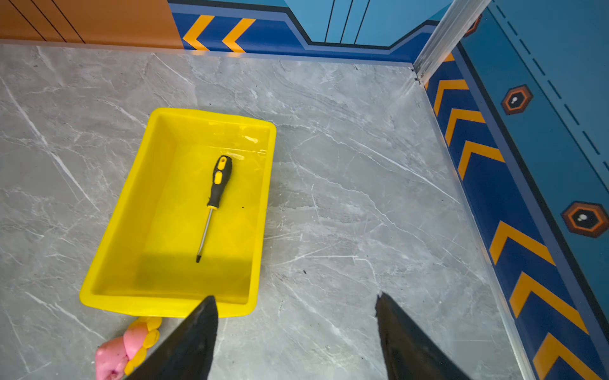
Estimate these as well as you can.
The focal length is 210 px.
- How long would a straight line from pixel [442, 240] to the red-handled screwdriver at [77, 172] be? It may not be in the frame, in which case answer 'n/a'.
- n/a
- How far does pixel [88, 148] lie from the point of view of this shot?
- around 0.353 metres
- Locate a yellow bin with one point. It may not be in the frame, in which case answer 'n/a'.
- [138, 306]
